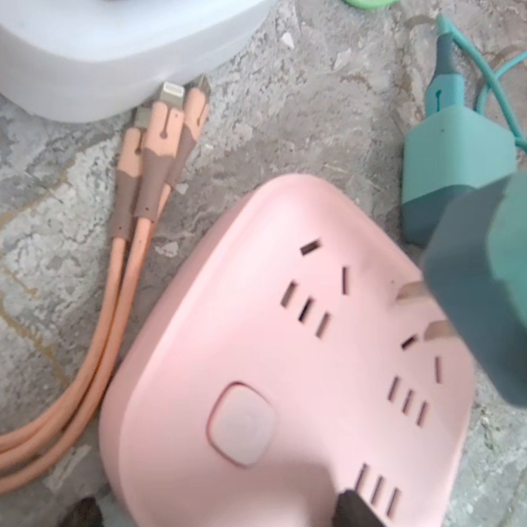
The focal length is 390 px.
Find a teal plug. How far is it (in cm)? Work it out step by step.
Location: (461, 153)
Opposite edges: (410, 130), (515, 163)
Size in pixels = √((515 - 410)² + (163 - 130)²) = 110 px
True size ≈ 4.3 cm
Distance = focal length · true size / size in pixels = 390 · 4.3 / 110 = 15.2 cm
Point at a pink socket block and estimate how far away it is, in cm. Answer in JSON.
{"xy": [282, 394], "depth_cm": 9.5}
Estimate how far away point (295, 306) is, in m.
0.10
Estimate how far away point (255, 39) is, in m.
0.14
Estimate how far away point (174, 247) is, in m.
0.12
